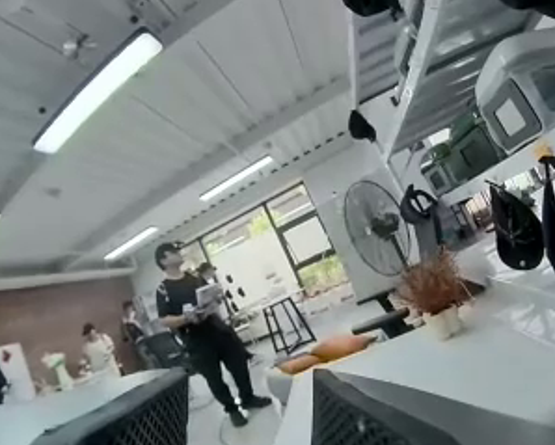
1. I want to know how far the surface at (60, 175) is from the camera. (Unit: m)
Approximately 2.49 meters.
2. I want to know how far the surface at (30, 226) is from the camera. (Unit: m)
Approximately 2.91 meters.
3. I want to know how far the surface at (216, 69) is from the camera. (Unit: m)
Approximately 2.37 meters.
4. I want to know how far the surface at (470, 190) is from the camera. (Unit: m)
Approximately 0.91 meters.
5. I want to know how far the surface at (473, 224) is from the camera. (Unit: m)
Approximately 4.19 meters.
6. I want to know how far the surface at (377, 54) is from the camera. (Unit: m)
Approximately 1.43 meters.
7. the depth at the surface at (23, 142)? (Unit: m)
It's 1.84 meters away.
